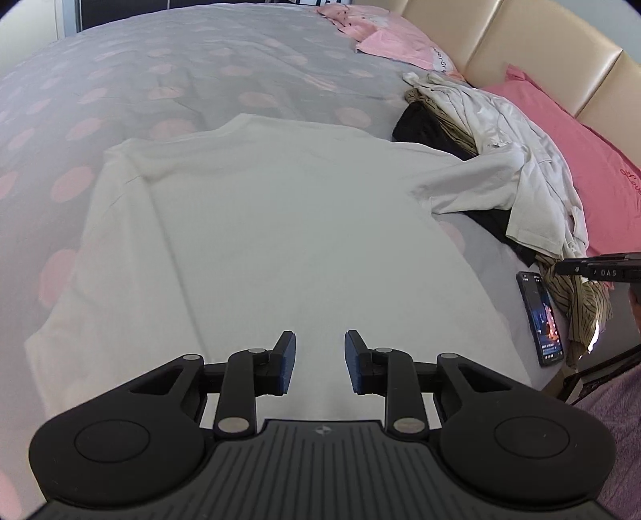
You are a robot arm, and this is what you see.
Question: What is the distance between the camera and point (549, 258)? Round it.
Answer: 42 centimeters

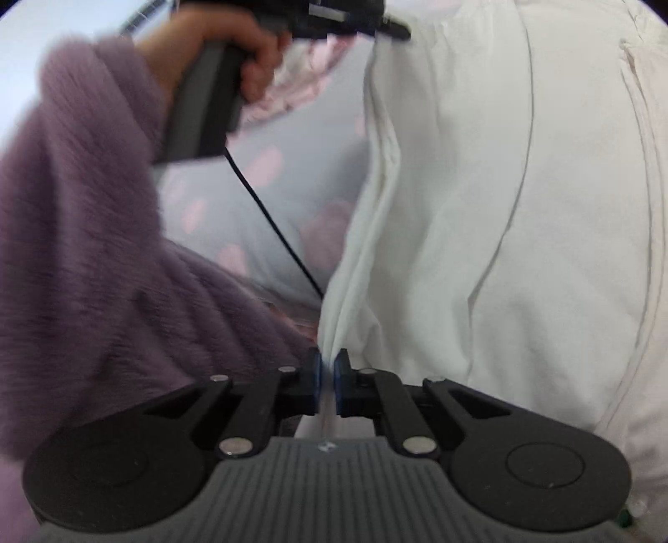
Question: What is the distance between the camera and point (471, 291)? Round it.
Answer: 17 centimeters

